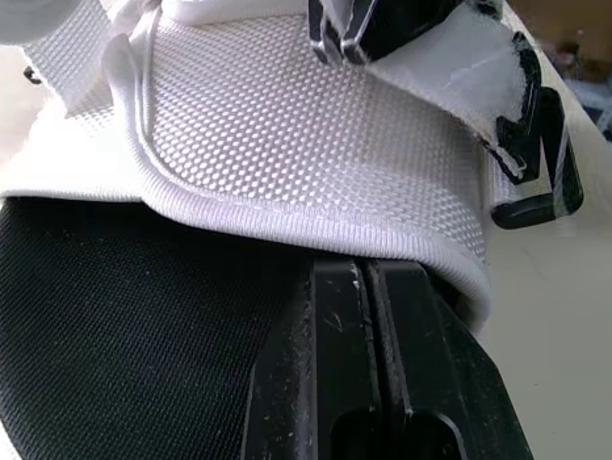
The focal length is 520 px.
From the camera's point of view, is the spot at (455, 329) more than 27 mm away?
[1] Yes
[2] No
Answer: 1
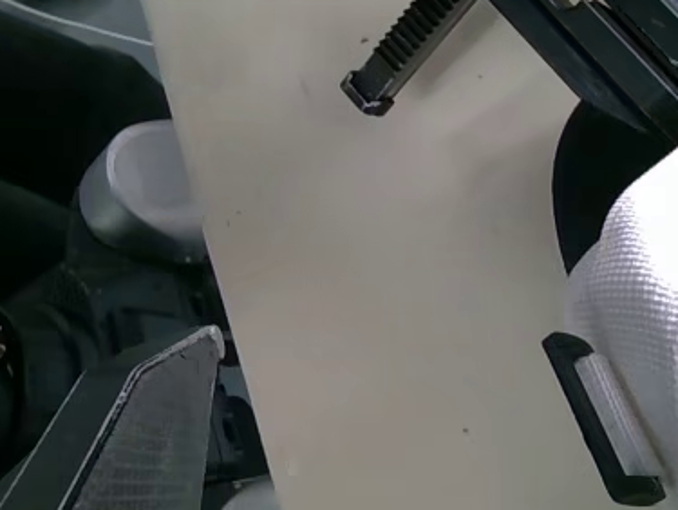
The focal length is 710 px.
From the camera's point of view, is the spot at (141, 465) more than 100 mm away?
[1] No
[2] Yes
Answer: 1
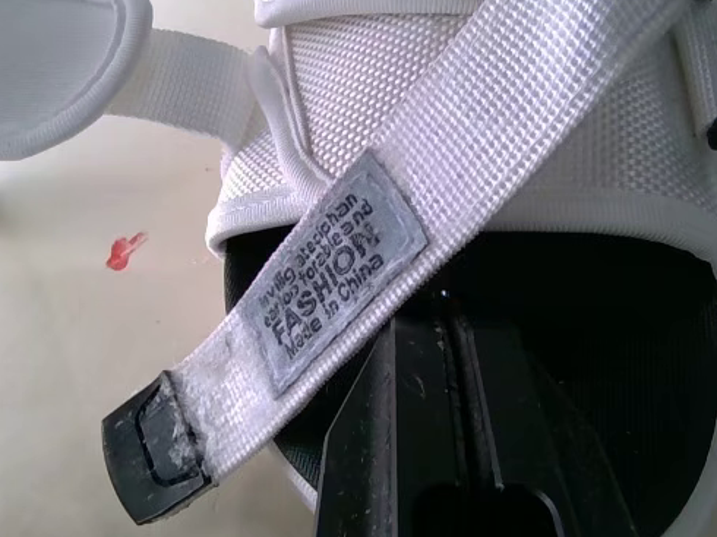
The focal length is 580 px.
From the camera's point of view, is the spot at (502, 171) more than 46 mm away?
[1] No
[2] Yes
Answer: 2
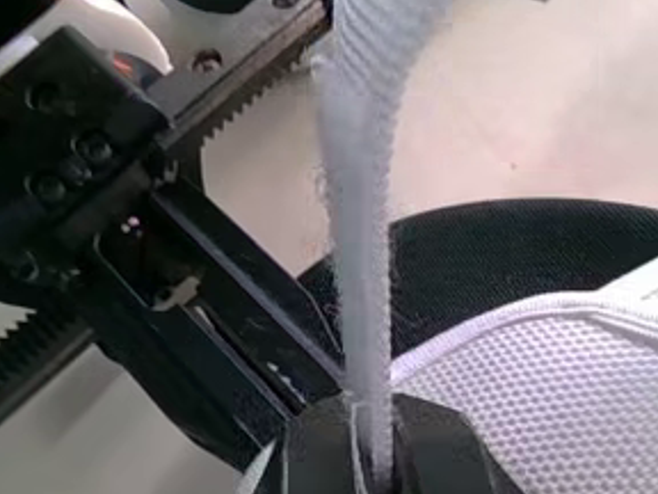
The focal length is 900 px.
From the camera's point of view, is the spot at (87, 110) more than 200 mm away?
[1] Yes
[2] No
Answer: 2
